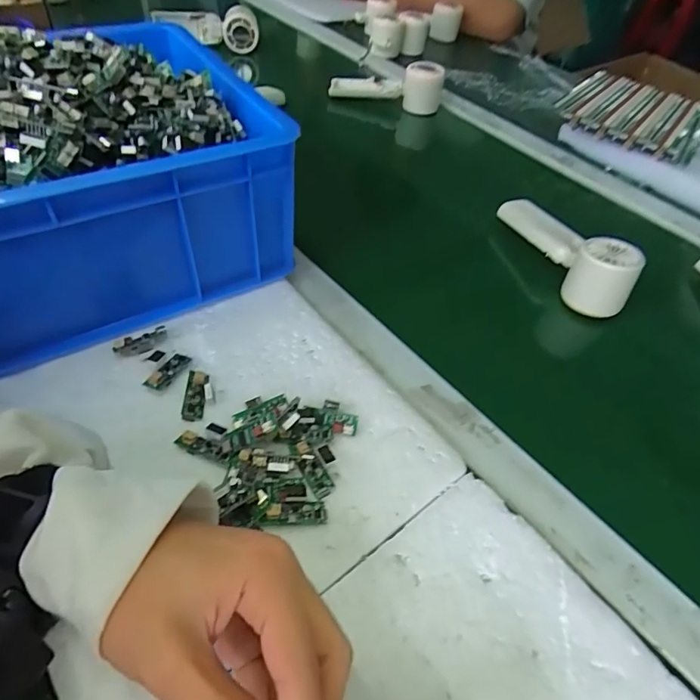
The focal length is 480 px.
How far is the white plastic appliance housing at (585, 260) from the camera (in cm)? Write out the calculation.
Endpoints: (497, 215), (639, 276)
True size ≈ 15.5 cm
Size in the image = √((639 - 497)² + (276 - 215)²) = 155 px
Distance = focal length × true size / size in the image = 480 × 15.5 / 155 = 48.0 cm
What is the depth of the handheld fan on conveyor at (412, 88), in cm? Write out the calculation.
Endpoints: (331, 78), (441, 100)
True size ≈ 17.0 cm
Size in the image = √((441 - 331)² + (100 - 78)²) = 112 px
Distance = focal length × true size / size in the image = 480 × 17.0 / 112 = 72.9 cm
